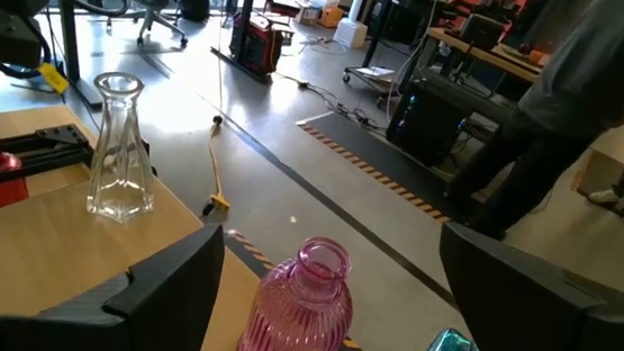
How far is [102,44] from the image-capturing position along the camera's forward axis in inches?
110.86

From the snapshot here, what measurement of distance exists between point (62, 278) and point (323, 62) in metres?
3.886

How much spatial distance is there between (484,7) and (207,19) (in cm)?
263.0

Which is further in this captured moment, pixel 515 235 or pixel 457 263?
pixel 515 235

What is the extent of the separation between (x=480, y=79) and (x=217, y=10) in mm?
2723

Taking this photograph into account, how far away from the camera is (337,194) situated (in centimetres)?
216.1

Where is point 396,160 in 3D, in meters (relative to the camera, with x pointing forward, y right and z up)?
(2.684, 0.613, 0.111)

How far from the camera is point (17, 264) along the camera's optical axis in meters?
0.272

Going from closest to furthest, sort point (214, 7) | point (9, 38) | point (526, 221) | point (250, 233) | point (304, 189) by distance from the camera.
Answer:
1. point (9, 38)
2. point (250, 233)
3. point (304, 189)
4. point (526, 221)
5. point (214, 7)

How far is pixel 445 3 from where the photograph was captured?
9.537 ft

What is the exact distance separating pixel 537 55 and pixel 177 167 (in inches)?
100.01

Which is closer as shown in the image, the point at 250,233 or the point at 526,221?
the point at 250,233

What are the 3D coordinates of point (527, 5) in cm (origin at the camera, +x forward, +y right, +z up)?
(371.2, 217.7, 172.1)

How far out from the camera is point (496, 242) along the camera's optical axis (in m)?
0.091

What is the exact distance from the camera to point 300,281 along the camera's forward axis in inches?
7.77

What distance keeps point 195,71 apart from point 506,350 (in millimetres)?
3136

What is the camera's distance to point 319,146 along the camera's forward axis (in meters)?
2.524

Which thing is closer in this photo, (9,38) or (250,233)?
(9,38)

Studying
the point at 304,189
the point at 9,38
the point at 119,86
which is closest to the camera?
the point at 119,86

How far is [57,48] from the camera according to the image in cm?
243.0

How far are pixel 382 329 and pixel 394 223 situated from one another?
2.283ft

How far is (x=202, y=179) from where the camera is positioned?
1.928 metres

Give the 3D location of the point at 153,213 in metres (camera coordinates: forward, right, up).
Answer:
(0.353, -0.156, -0.037)
